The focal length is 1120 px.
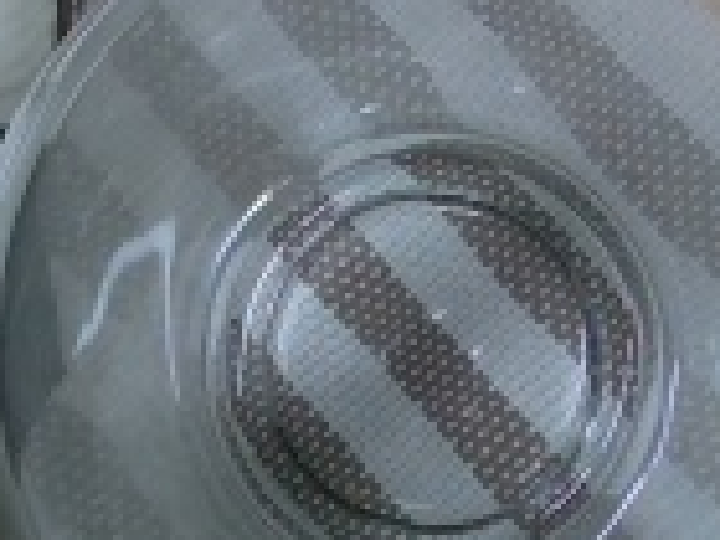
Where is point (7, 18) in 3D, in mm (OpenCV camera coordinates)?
(-50, -36, 155)

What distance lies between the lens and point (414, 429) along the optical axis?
0.159 metres

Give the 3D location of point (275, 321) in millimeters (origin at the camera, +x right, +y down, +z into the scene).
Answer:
(-12, 7, 161)

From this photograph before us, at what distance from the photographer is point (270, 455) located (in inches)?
6.13

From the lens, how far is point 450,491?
15.5cm

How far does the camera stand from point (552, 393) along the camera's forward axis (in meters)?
0.157

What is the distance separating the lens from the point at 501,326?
16.1 cm

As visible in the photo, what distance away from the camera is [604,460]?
14.8 cm

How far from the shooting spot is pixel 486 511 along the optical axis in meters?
0.152

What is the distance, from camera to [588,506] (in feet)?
0.476

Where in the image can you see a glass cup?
(475, 321)
